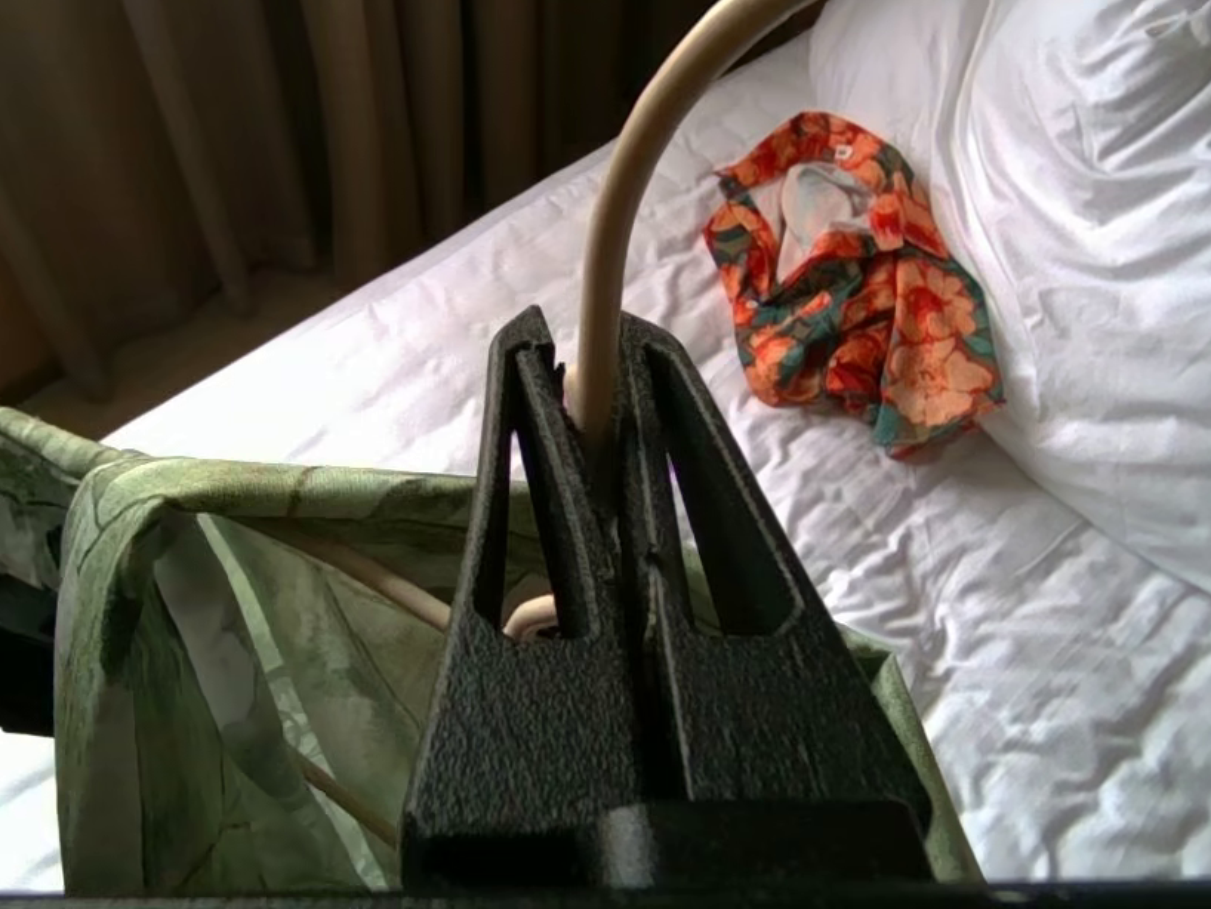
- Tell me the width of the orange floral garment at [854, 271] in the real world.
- Around 23.7 cm
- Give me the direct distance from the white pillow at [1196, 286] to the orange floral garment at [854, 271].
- Around 28.0 cm
